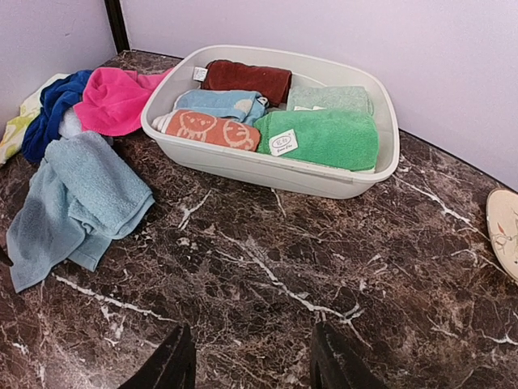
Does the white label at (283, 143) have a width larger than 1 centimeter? yes
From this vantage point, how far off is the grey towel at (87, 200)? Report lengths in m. about 0.290 meters
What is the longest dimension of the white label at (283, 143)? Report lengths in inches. about 1.4 inches
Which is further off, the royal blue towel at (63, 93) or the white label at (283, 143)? the royal blue towel
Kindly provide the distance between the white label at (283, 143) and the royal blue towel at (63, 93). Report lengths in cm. about 40.2 centimeters
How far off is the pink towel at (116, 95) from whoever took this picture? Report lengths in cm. about 39.4 centimeters
